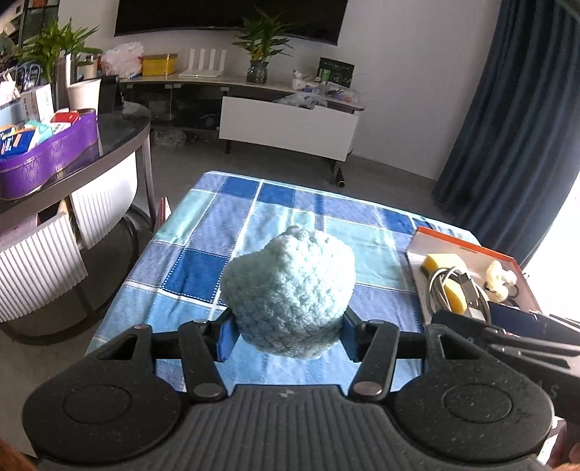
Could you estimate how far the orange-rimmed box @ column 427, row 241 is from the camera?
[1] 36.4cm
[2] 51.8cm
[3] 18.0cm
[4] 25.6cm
1
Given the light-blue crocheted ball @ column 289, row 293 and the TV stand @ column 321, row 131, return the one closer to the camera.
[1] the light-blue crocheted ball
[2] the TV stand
1
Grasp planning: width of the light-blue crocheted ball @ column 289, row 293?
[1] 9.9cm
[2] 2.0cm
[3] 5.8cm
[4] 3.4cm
3
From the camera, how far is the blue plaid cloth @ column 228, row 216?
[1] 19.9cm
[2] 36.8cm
2
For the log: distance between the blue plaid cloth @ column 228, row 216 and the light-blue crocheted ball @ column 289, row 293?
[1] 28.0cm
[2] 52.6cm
1
